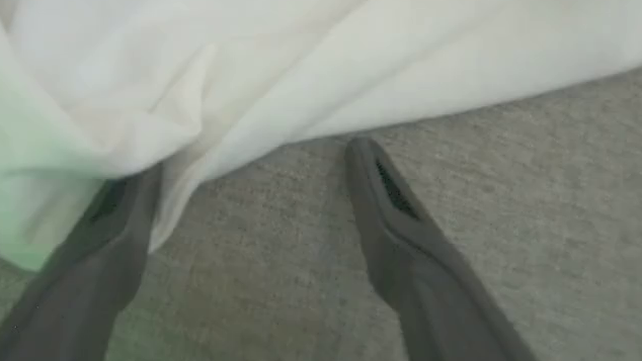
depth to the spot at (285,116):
107 millimeters
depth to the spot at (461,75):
120 millimeters
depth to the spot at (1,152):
86 millimeters
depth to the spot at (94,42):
100 millimeters
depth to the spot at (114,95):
101 millimeters
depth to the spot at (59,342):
65 millimeters
